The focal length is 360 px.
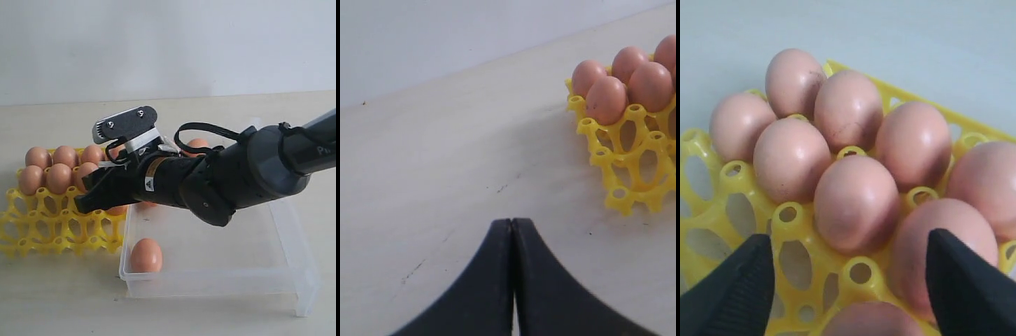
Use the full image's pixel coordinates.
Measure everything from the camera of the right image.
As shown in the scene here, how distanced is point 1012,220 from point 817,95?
0.392 feet

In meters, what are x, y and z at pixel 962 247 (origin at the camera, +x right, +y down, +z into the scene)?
(0.032, 0.022, 0.103)

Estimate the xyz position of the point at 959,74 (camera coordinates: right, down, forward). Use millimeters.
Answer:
(94, -79, 310)

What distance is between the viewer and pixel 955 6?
0.381 m

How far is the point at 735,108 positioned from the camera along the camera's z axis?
0.675 ft

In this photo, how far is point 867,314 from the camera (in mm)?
129

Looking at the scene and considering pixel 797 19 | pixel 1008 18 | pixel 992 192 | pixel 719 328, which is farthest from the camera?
pixel 797 19

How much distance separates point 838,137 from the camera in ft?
0.664

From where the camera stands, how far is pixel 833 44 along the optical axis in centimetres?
36.4

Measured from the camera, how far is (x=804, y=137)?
0.181 metres

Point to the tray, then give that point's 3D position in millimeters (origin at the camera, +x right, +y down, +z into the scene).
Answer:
(794,216), at (-26, 24, 182)

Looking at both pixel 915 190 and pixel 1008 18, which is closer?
pixel 915 190

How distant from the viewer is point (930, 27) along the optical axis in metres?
0.363

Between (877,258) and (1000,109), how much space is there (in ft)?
0.573

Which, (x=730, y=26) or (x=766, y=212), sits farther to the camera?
(x=730, y=26)

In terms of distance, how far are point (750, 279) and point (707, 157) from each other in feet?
0.442

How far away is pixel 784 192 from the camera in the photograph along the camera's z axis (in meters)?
0.185

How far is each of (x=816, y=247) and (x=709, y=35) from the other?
332 millimetres
